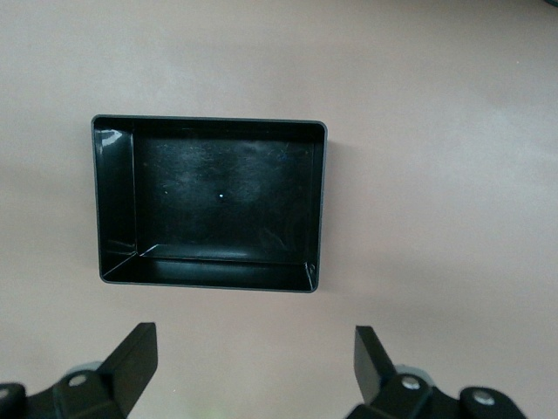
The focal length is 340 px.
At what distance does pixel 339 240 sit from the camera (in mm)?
570

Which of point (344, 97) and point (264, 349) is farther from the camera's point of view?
point (264, 349)

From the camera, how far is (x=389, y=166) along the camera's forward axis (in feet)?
1.80

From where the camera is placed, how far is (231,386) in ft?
2.02

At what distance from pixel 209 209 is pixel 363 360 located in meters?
0.46

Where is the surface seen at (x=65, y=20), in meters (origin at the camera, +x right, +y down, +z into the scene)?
(-0.342, -0.302, 0.531)

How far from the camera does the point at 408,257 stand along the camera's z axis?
0.57 metres

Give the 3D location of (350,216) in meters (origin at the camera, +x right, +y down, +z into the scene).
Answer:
(0.115, 0.010, 0.563)

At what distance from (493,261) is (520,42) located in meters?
0.35

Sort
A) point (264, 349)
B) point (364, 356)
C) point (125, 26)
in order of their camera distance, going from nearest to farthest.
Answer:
point (364, 356) → point (125, 26) → point (264, 349)

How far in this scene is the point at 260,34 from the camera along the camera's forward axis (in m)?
0.52

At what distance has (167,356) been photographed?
61.1 centimetres

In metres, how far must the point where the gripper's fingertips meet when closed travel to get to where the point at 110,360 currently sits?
0.07

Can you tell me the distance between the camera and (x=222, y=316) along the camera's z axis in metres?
0.60

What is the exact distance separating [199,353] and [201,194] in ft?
0.95

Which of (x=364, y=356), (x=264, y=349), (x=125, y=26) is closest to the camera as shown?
(x=364, y=356)

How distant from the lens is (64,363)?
2.036 ft

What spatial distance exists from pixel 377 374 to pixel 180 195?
49.8cm

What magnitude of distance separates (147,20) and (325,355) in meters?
0.63

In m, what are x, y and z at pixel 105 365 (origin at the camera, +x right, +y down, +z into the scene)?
(-0.061, 0.054, 0.116)

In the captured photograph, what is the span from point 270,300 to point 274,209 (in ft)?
0.53

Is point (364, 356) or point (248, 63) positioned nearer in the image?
point (364, 356)

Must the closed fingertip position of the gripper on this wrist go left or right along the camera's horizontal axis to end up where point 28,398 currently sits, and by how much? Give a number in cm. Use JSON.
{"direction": "left", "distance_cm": 6.9}

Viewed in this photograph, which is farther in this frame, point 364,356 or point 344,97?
point 344,97

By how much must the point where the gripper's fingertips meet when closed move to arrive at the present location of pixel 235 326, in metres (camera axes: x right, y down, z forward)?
(-0.070, 0.146, 0.435)

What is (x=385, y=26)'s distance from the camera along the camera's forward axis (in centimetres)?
51.6

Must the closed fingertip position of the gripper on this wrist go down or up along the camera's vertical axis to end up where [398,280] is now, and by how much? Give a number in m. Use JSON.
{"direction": "down", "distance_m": 0.060}
